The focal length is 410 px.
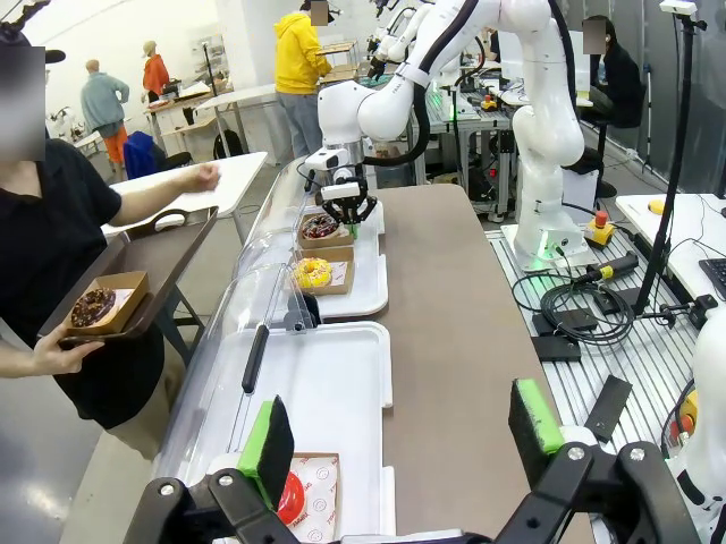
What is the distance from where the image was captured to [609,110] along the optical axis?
2.02 metres

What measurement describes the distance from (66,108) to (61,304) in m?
5.18

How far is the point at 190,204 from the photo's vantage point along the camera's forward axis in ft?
4.61

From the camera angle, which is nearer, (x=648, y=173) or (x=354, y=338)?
(x=354, y=338)

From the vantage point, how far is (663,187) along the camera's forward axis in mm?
2875

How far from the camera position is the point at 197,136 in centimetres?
402.7

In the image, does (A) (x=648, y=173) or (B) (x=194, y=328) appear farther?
(A) (x=648, y=173)

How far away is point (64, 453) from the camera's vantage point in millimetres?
1516

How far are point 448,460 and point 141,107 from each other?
5.17 metres

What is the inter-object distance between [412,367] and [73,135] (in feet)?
17.48

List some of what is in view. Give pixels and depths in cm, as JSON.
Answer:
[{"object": "red donut", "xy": [293, 499], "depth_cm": 45.3}]

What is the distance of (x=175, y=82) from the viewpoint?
3.80 metres

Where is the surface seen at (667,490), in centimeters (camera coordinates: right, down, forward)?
(7.1, 4.9, 6.7)

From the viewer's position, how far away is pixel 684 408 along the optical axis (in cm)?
56.6

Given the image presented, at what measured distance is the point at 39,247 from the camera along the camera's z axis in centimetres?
54.9

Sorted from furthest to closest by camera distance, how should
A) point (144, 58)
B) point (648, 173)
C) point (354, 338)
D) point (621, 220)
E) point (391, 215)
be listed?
point (144, 58) > point (648, 173) > point (621, 220) > point (391, 215) > point (354, 338)

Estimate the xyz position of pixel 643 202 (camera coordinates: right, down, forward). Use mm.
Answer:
(920, -247, 1106)

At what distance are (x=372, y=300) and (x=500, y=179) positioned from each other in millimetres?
2121
